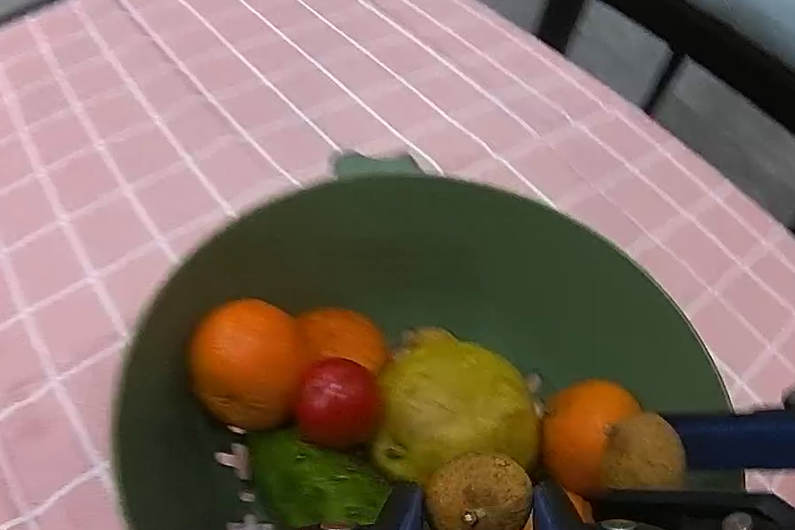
> How wide must the gripper open to fit around the small round glossy red tomato, in inches?
The span of the small round glossy red tomato from edge to edge is 1.1 in.
> What distance separates the green bowl seen at (x=479, y=263) from the small round glossy red tomato seen at (x=340, y=403), in inches?
The green bowl seen at (x=479, y=263) and the small round glossy red tomato seen at (x=340, y=403) are 3.8 in apart.
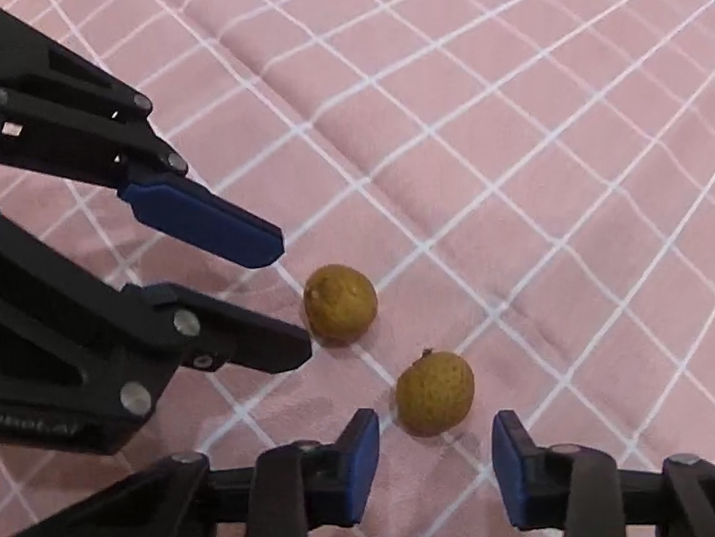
> How wide must the gripper open to fit around the big yellow-green fruit seen at (x=435, y=389), in inches?
The span of the big yellow-green fruit seen at (x=435, y=389) from edge to edge is 1.0 in.
